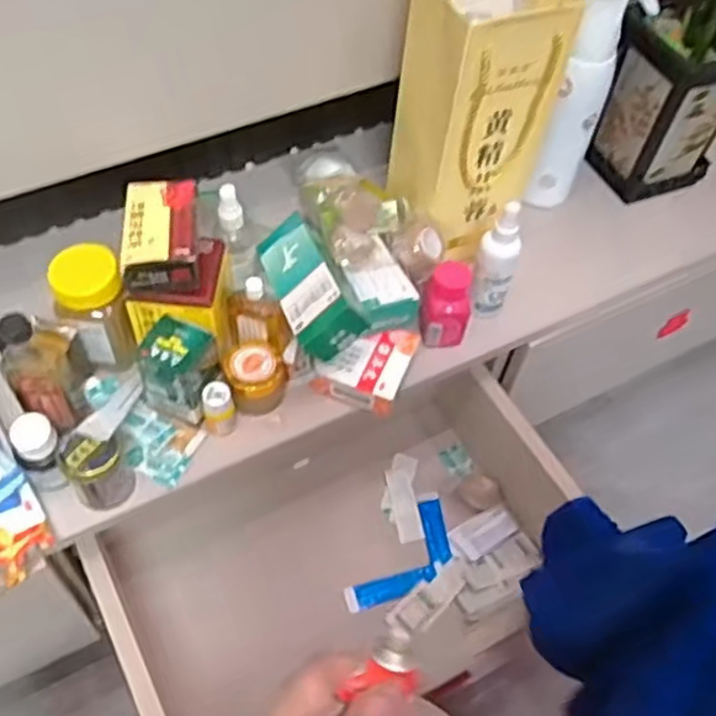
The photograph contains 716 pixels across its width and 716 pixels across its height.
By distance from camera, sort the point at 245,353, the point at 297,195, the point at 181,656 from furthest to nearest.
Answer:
1. the point at 297,195
2. the point at 181,656
3. the point at 245,353

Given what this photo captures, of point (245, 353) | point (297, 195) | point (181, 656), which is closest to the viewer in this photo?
point (245, 353)

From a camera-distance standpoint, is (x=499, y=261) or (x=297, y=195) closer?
(x=499, y=261)

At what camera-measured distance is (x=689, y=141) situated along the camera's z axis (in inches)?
32.75

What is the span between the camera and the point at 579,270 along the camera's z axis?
91.8 centimetres

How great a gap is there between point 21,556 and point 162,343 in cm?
20.7

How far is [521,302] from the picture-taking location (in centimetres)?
92.9

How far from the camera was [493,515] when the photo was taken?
0.825 m

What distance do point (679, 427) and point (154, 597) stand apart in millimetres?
912

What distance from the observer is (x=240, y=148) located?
860 millimetres

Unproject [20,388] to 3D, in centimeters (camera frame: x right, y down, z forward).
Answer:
(-27.7, 2.5, 60.3)

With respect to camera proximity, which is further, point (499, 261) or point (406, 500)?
point (406, 500)

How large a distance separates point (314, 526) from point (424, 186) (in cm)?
41.8

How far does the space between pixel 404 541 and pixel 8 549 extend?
421mm

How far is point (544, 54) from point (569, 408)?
494 mm

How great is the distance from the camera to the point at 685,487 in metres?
1.151

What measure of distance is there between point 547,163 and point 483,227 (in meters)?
0.137

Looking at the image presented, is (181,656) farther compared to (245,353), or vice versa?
(181,656)

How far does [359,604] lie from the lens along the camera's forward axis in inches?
31.10

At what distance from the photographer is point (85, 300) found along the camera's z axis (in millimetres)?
625

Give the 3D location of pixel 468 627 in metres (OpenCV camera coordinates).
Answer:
(0.115, 0.282, 0.778)

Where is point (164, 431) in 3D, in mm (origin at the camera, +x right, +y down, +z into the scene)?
(-168, 65, 644)

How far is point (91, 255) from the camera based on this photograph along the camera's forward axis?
2.055 feet
